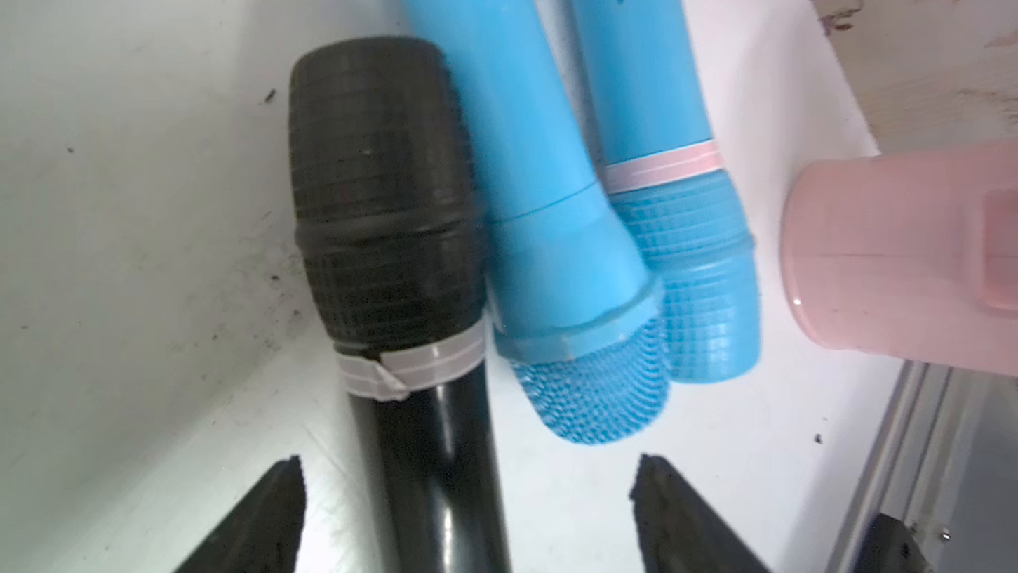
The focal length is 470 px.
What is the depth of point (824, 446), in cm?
24.2
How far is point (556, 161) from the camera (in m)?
0.13
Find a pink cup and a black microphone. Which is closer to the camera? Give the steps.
Pink cup: at (968, 255), depth ≈ 16.9 cm
Black microphone: at (379, 145), depth ≈ 9.6 cm
Depths: 9.6 < 16.9
Answer: black microphone
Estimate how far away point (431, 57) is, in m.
0.11
